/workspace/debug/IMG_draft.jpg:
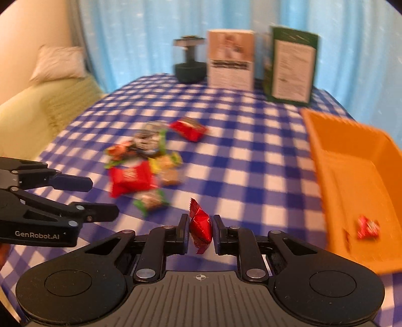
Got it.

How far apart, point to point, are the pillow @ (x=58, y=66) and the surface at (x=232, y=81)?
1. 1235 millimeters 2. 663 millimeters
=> 1
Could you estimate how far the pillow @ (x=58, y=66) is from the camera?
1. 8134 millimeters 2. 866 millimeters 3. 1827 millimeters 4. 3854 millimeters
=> 2
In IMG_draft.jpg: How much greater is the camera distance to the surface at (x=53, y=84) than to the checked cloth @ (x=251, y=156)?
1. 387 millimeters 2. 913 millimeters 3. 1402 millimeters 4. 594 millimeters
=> 4
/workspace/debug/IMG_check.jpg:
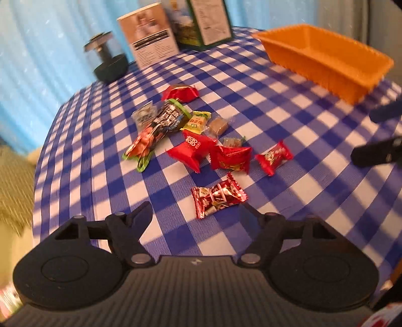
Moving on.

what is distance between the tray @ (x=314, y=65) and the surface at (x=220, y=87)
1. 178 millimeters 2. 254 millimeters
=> 1
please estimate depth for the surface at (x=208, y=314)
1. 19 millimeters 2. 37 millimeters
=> 2
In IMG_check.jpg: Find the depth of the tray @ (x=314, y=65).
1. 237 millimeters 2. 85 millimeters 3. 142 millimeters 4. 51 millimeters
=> 1
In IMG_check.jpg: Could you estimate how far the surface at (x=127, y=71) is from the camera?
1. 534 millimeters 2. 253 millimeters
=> 1
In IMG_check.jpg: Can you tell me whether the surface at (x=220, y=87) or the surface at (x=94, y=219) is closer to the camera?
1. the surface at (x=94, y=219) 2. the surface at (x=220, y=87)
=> 1
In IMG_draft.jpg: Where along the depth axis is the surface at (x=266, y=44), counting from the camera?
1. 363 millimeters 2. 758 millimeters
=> 1
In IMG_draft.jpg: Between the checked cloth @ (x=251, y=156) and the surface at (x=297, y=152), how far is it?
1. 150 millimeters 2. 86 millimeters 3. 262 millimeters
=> 2
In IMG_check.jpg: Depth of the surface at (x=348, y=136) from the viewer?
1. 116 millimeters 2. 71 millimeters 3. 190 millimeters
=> 3
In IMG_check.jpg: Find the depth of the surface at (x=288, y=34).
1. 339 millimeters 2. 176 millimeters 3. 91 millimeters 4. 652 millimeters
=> 1
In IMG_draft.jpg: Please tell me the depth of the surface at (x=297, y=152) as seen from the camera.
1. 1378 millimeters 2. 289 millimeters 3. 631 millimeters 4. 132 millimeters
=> 2
